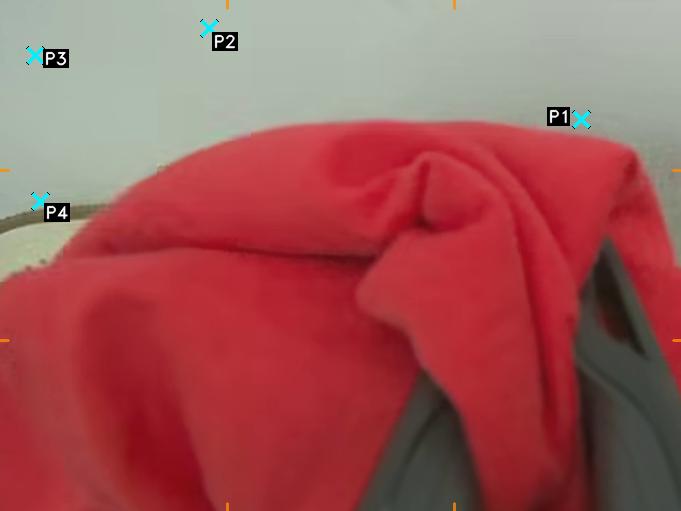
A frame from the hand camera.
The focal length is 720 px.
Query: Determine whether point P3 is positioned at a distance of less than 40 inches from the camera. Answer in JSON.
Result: {"result": true}
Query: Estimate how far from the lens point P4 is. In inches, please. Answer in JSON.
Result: {"result_in": 24.5}
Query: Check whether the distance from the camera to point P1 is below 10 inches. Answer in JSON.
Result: {"result": false}
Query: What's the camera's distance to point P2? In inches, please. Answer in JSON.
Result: {"result_in": 17.6}
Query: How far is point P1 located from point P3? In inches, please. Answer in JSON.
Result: {"result_in": 13.9}
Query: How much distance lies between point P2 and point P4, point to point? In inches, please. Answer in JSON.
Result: {"result_in": 9.8}
